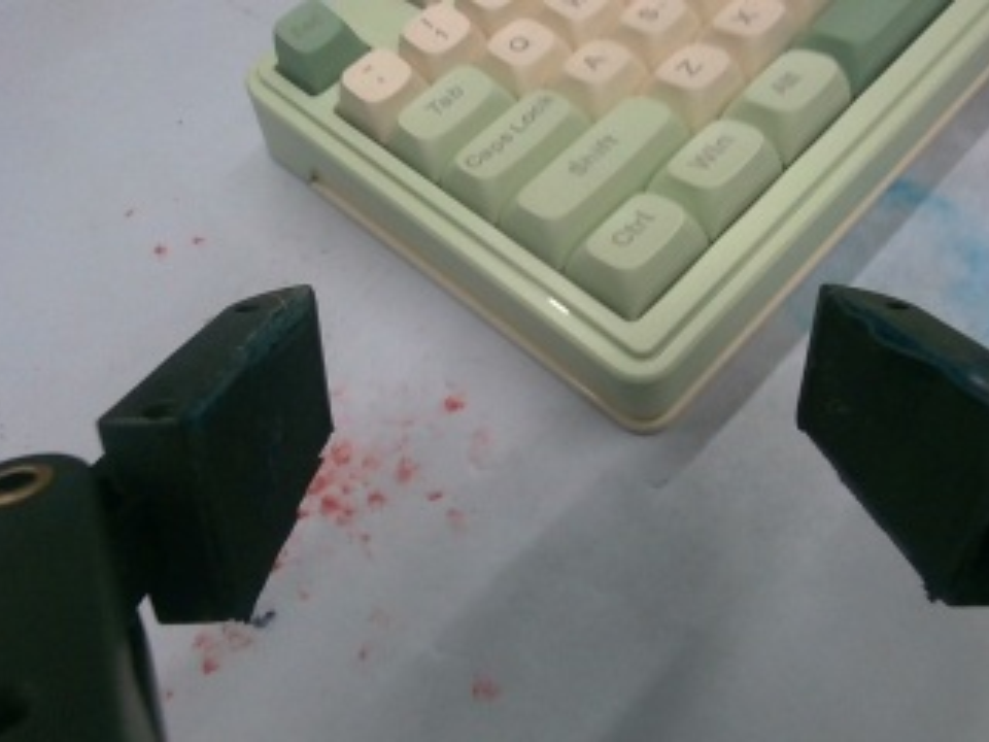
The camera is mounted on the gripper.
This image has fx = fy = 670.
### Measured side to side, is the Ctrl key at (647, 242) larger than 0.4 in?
yes

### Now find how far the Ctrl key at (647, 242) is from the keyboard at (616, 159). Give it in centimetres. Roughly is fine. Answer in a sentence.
The distance from the keyboard at (616, 159) to the Ctrl key at (647, 242) is 2 cm.

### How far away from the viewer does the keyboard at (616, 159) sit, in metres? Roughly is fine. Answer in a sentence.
The z-distance from the camera to the keyboard at (616, 159) is 0.13 m.

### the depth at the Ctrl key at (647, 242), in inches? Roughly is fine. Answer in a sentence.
The estimated depth of the Ctrl key at (647, 242) from the camera is 5 in.

